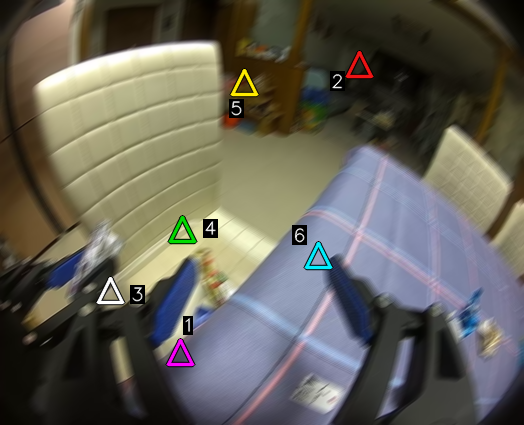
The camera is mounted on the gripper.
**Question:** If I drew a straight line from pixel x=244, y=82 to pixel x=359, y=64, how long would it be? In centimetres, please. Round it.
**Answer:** Around 431 centimetres, point to point.

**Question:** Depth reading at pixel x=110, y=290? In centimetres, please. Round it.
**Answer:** 26 centimetres or so.

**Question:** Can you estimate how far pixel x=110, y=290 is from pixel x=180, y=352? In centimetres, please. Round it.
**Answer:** Around 23 centimetres, point to point.

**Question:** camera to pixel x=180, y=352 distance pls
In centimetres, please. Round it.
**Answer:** That's 14 centimetres.

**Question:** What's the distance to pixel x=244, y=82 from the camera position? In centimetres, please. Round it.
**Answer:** I'd say 206 centimetres.

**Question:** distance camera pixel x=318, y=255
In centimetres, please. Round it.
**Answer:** 22 centimetres or so.

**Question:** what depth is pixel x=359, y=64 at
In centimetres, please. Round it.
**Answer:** About 399 centimetres from the camera.

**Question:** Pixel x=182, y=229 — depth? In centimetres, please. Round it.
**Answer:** It's about 39 centimetres away.

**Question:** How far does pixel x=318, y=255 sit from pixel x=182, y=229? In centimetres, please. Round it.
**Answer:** It comes to 28 centimetres.

